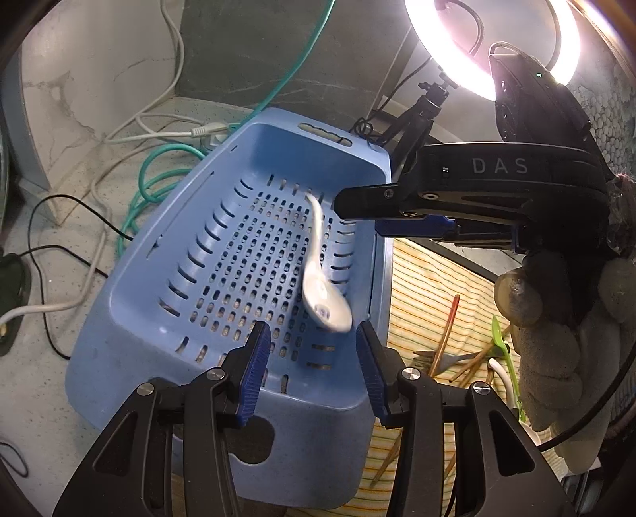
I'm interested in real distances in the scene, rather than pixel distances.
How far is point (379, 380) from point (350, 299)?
0.481 ft

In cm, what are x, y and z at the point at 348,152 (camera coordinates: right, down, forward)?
(4.2, -13.3, 27.0)

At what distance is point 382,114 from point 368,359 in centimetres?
41.5

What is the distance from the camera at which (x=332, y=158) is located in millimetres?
279

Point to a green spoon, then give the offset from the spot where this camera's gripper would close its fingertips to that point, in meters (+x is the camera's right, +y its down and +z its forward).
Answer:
[497, 333], offset (0.220, 0.048, 0.094)

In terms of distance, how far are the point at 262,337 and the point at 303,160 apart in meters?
0.243

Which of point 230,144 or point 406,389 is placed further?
point 230,144

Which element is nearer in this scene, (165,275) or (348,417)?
(348,417)

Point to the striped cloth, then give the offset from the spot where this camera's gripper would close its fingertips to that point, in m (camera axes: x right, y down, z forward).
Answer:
[429, 294], offset (0.129, -0.001, 0.118)

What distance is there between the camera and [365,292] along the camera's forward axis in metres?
0.196

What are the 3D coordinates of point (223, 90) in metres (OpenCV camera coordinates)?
(-0.155, -0.300, 0.326)

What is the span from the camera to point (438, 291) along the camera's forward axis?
25.5cm

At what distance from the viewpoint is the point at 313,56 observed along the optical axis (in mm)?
265

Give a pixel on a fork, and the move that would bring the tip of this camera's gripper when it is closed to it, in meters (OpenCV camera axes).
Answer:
[448, 360], offset (0.138, 0.064, 0.077)

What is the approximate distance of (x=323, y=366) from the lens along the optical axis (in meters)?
0.195

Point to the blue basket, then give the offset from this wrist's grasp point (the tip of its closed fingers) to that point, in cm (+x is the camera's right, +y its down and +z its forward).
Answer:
(167,254), offset (-11.6, -4.2, 4.0)

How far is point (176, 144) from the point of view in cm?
19.6

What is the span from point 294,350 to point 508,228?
0.630 ft

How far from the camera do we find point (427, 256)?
274mm

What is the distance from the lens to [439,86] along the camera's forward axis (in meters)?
0.216

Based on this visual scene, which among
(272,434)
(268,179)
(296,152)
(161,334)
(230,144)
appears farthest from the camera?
(268,179)
